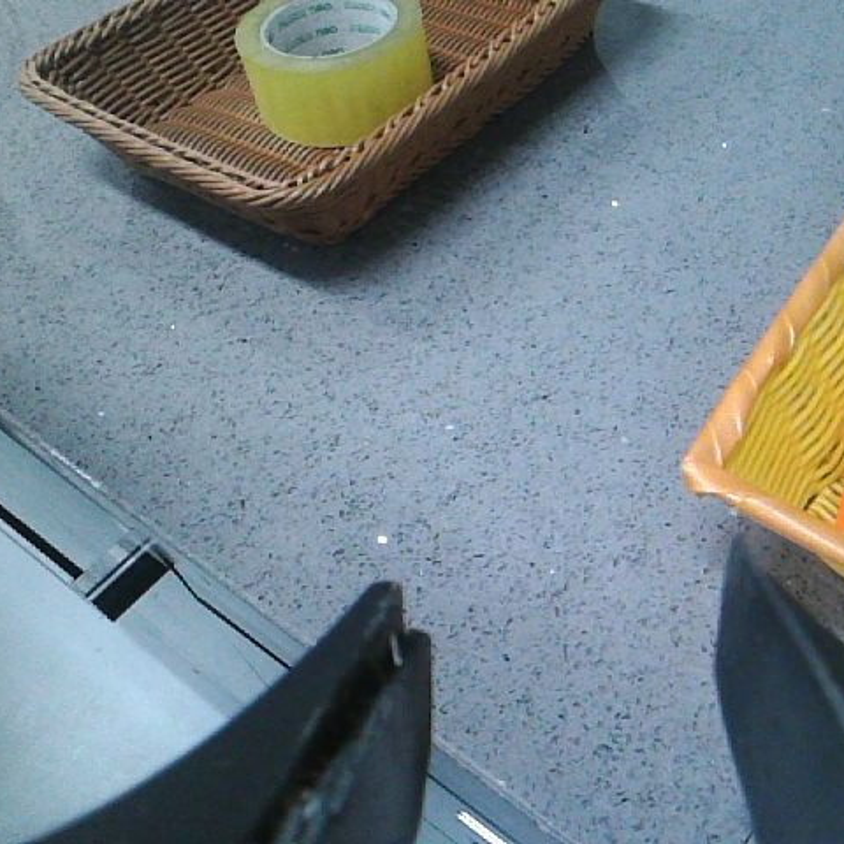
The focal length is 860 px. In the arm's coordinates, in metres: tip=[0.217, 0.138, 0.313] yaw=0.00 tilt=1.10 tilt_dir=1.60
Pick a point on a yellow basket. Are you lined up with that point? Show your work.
Yellow basket: at (820, 387)
Going straight down, the gripper lands: below the picture
Offset right in the picture ≈ 0.093 m
Offset up in the picture ≈ 0.181 m
Picture right, in the arm's axes = (cos(yaw), sin(yaw)) = (cos(0.00), sin(0.00)) = (1.000, 0.000)
Picture up, in the arm's axes = (-sin(yaw), cos(yaw)) = (0.000, 1.000)
Move = offset right × picture right + offset up × picture up = 0.093 × (1.000, 0.000) + 0.181 × (0.000, 1.000) = (0.093, 0.181) m
New position = tip + move = (0.217, 0.138) + (0.093, 0.181) = (0.310, 0.319) m
Distance to move = √(0.093² + 0.181²) = 0.203 m
Lined up (within 0.02 m)? 0.203 ≥ 0.02, so no
